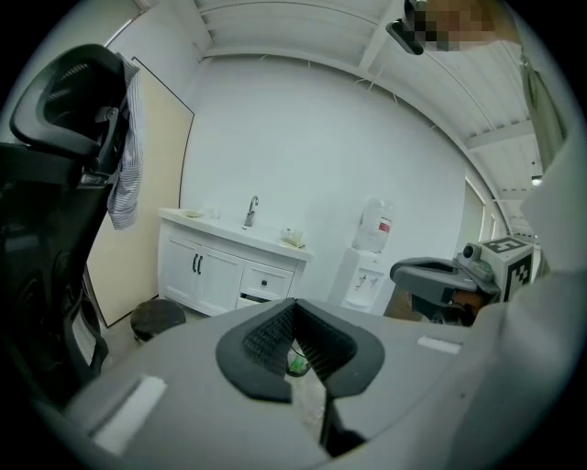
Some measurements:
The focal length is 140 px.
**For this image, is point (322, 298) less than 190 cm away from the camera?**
yep

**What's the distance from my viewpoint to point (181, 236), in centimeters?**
72.0 cm

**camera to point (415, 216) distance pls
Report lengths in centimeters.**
124.8 cm

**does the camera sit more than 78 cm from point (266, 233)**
yep

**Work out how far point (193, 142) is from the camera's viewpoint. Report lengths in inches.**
41.6 in

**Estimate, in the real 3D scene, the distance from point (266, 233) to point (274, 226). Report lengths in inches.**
6.1 in

